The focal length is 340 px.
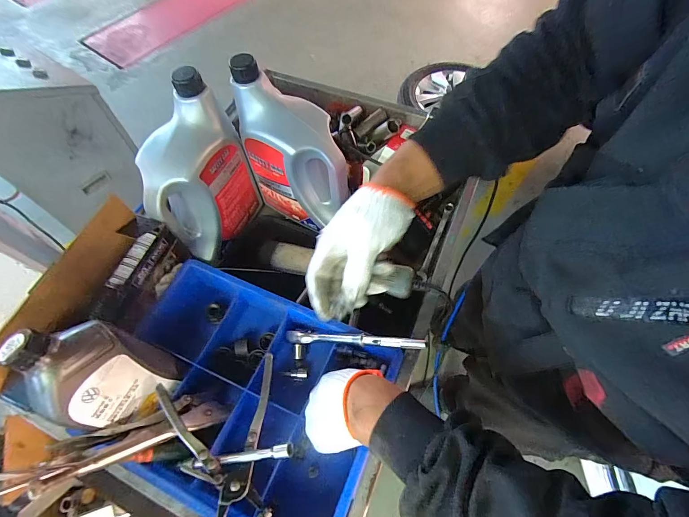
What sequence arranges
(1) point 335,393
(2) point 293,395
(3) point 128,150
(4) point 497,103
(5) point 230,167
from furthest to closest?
(3) point 128,150, (5) point 230,167, (2) point 293,395, (1) point 335,393, (4) point 497,103

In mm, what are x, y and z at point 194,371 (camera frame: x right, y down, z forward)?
(-220, 165, 495)

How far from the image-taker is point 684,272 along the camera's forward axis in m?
0.203

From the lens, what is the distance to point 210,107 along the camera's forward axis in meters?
0.534

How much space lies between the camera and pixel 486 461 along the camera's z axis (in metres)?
0.271

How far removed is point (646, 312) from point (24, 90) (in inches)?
48.70

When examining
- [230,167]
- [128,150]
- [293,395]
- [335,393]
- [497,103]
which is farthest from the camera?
[128,150]

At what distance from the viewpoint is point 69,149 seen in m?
0.979

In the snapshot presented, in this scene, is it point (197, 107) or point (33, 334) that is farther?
point (197, 107)

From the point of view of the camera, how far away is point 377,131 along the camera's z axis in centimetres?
73.3

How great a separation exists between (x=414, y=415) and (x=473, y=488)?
0.264ft

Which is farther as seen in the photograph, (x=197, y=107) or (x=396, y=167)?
(x=197, y=107)

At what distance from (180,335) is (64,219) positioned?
0.866 m

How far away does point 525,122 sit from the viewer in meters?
0.357

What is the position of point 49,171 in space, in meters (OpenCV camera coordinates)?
(-0.854, -0.251, 0.978)

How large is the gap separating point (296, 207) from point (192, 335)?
29.7 centimetres

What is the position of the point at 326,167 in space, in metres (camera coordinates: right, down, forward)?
(-0.032, -0.162, 0.602)

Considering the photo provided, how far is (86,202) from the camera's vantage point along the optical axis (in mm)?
1092

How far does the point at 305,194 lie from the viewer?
63.2 centimetres

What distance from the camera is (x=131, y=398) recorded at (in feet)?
1.432

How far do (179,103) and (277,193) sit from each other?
22.5cm

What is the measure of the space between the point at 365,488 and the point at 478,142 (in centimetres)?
43.6

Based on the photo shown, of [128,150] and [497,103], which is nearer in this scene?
[497,103]
